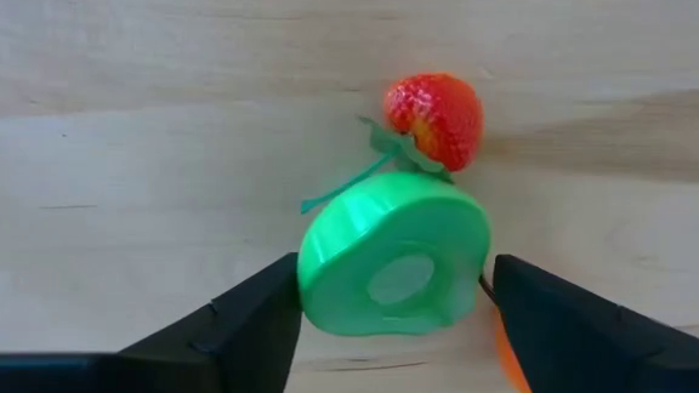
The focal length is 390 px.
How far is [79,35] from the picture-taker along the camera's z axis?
4.16 inches

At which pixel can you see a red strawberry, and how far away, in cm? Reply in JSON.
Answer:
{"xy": [433, 119], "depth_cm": 9.7}

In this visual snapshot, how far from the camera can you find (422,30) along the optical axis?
0.108m

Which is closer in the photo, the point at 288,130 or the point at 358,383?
the point at 288,130

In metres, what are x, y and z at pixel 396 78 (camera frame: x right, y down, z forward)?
(0.013, -0.034, 0.113)

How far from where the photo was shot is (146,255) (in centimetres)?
13.3

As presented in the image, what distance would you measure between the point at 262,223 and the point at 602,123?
112 millimetres

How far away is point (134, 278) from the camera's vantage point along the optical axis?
0.136 meters

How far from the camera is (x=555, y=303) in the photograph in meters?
0.072

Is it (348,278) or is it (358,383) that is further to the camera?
(358,383)

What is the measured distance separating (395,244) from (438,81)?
1.66 inches

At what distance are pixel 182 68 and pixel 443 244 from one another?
0.085 m

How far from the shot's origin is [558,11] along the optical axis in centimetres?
10.7

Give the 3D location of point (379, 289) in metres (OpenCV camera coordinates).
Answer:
(0.007, 0.023, 0.097)

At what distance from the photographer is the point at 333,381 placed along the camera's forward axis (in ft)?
0.522

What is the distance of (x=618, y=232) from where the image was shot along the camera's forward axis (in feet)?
0.445

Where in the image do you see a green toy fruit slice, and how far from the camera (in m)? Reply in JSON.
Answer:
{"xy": [393, 267], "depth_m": 0.095}

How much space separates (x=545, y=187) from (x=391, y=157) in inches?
2.14

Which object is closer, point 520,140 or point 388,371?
point 520,140
